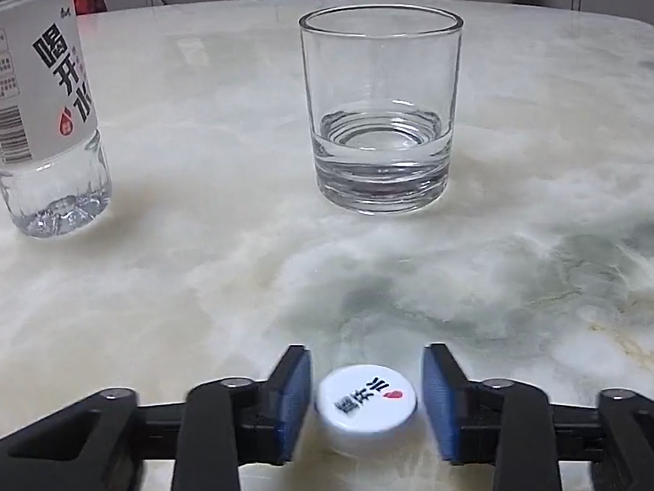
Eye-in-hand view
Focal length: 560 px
- With x increasing rightward in the image, would sorting the list [the bottle at (24,64), the white cap at (365,408)] by ascending x leave it unchanged?
[A] yes [B] no
- [A] yes
- Putting the bottle at (24,64) into the spot the white cap at (365,408) currently occupies means moving it which way in the image, left or right?
[A] left [B] right
- [B] right
- The left gripper takes the white cap at (365,408) and the right gripper takes the bottle at (24,64), both held across their width. Which gripper is opened further, right arm or left arm?
[A] right arm [B] left arm
- [A] right arm
- If each object's y is its pixel distance from the top edge of the image, which is farther from zero, the bottle at (24,64) or the white cap at (365,408)?
[A] the white cap [B] the bottle
- [A] the white cap
- When rendering a z-buffer whose values increase with distance from the camera, which has the larger value, the bottle at (24,64) or the white cap at (365,408)?
[A] the white cap [B] the bottle
- [B] the bottle
